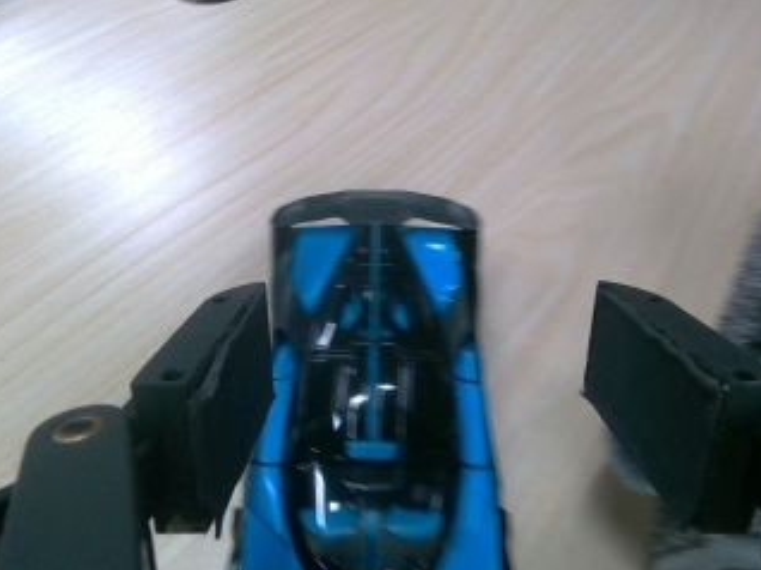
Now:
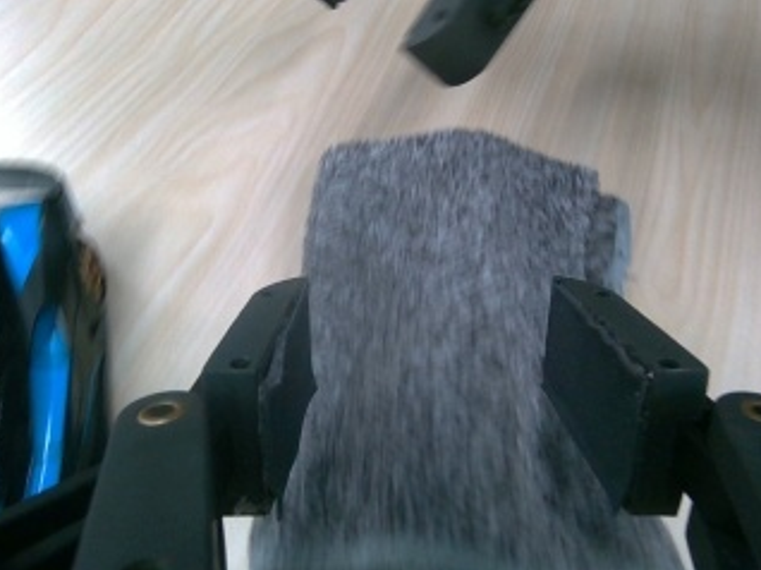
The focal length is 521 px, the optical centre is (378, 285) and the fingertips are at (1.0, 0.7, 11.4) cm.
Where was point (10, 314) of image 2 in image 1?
[436, 330]
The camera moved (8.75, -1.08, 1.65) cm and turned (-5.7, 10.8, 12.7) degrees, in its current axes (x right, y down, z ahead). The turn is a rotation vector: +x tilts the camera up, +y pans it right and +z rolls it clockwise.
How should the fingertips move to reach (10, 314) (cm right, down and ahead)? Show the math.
Same point in image 1: (436, 330)
Lens distortion: small
With the camera's turn undone = (436, 330) rotated by (5.7, -10.8, -12.7) degrees = (341, 275)
Disparity in x = 341 - 10 = 331 px
Pixels from centre = 341 - 378 = -37 px
Depth = (focal length · move right - pixels from centre · move ahead) / disparity = (521 · 8.75 - (-37) · 1.65) / 331 = (4558.75 - (-61.05)) / 331 = 4619.8 / 331 = 14.0 cm
Right of the camera = (x - centre x) · depth / focal length = (10 - 378) · 14.0 / 521 = -9.9 cm
Down from the camera = (y - centre y) · depth / focal length = (314 - 285) · 14.0 / 521 = 0.8 cm
Offset = (right, down, depth) - fingertips = (-9.9, 0.8, 14.0) - (1.0, 0.7, 11.4) = (-10.9, 0.1, 2.6) cm
Is that point where the fingertips would close? no
